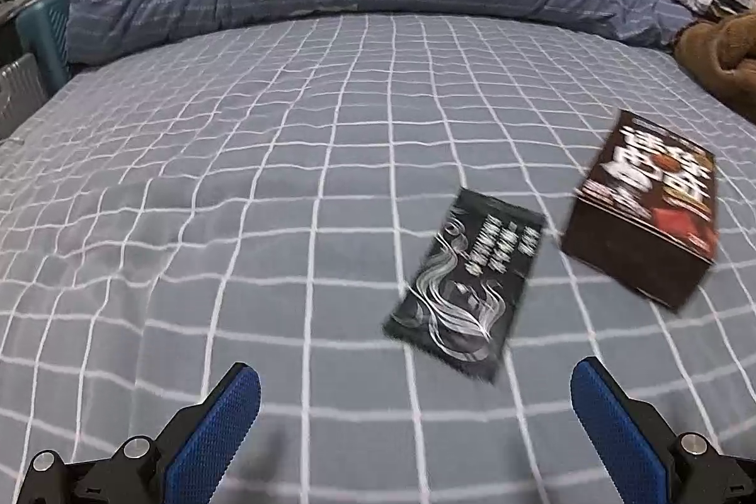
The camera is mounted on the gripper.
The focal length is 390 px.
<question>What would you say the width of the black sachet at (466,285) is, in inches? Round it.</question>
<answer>2 in</answer>
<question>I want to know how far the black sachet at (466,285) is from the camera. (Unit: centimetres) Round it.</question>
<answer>20 cm</answer>
